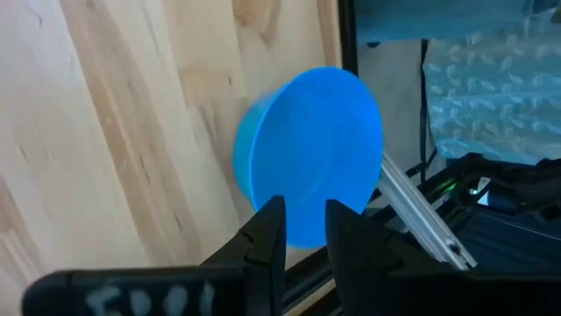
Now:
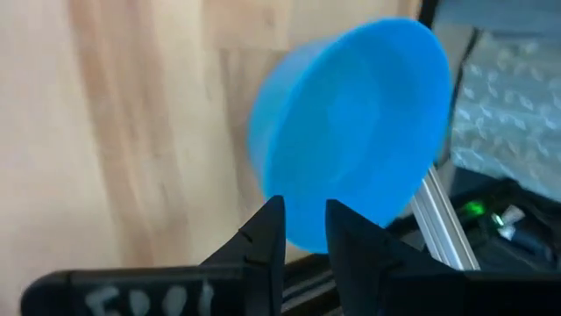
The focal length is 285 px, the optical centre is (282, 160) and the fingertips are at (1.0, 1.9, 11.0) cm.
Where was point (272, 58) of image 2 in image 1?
[239, 105]
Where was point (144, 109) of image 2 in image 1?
[152, 159]
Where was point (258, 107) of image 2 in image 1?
[235, 141]
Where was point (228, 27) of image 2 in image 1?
[202, 91]
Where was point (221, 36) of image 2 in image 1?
[198, 97]
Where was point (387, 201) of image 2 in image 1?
[356, 190]
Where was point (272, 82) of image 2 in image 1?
[243, 123]
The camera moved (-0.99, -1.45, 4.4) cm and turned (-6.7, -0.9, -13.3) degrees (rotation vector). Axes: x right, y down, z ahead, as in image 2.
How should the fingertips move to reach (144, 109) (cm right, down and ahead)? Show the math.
Match in image 1: (152, 159)
Lens distortion: small
With the camera's turn undone = (152, 159) rotated by (6.7, 0.9, 13.3) degrees = (163, 96)
Shift in x = 163 − 144 = 19 px
Pixels from centre = 163 − 282 = -119 px
Depth = (focal length × move right − pixels from centre × move ahead) / shift = (285 × (-0.99) − (-119) × 4.4) / 19 = (-282.15 − (-523.6)) / 19 = 241.45 / 19 = 12.7 cm
Right of the camera = (x − centre x) × depth / focal length = (144 − 282) × 12.7 / 285 = -6.1 cm
Down from the camera = (y − centre y) × depth / focal length = (109 − 160) × 12.7 / 285 = -2.3 cm
From the fingertips = (right, down, depth) − fingertips = (-6.1, -2.3, 12.7) − (1.0, 1.9, 11.0) = (-7.1, -4.2, 1.7) cm
Between the fingers? no
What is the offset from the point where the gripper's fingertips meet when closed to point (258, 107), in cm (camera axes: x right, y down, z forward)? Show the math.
Match in image 1: (235, 141)
Lens distortion: small
With the camera's turn undone = (235, 141) rotated by (6.7, 0.9, 13.3) degrees = (248, 97)
Shift in x = 248 − 258 = -10 px
Pixels from centre = 248 − 282 = -34 px
Depth = (focal length × move right − pixels from centre × move ahead) / shift = (285 × (-0.99) − (-34) × 4.4) / (-10) = (-282.15 − (-149.6)) / (-10) = -132.55 / (-10) = 13.3 cm
Right of the camera = (x − centre x) × depth / focal length = (258 − 282) × 13.3 / 285 = -1.1 cm
Down from the camera = (y − centre y) × depth / focal length = (107 − 160) × 13.3 / 285 = -2.5 cm
From the fingertips = (right, down, depth) − fingertips = (-1.1, -2.5, 13.3) − (1.0, 1.9, 11.0) = (-2.1, -4.4, 2.3) cm
Between the fingers? no
